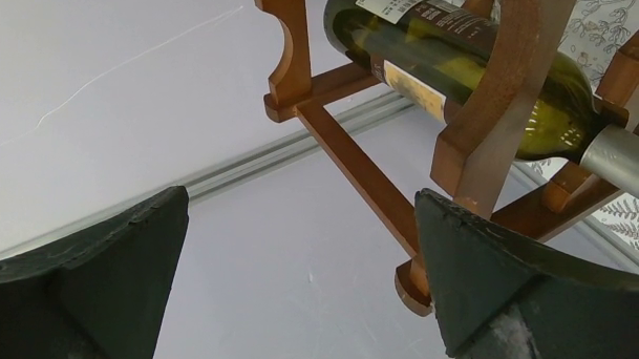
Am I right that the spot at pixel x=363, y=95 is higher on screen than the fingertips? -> Yes
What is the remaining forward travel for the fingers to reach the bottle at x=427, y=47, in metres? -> 0.150
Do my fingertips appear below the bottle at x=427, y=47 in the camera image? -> Yes
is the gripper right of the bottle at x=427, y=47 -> No
